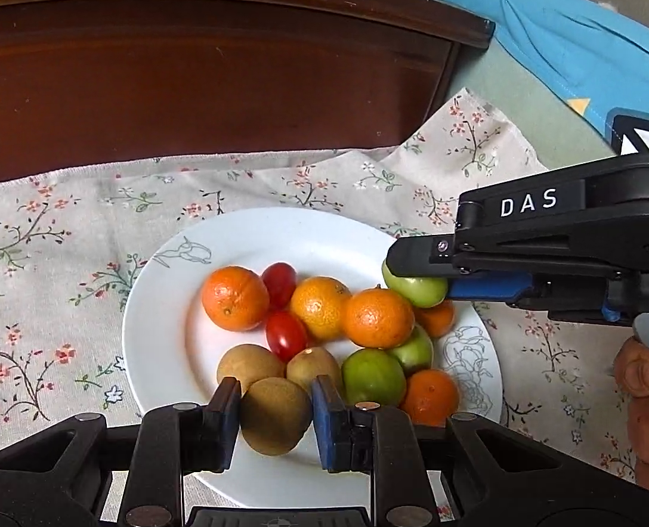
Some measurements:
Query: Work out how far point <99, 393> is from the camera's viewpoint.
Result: Close to 17.5 cm.
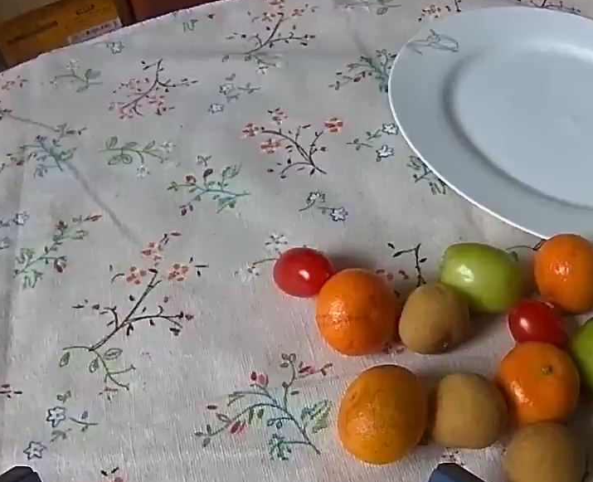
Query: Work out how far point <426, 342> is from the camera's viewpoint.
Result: Close to 22.7 cm.
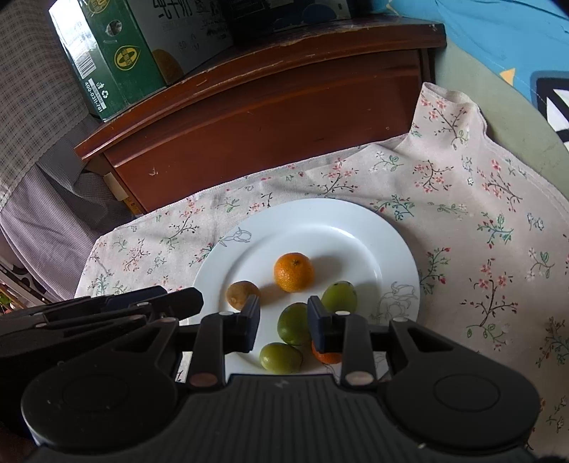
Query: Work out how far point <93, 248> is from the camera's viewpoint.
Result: Close to 37.7 cm.
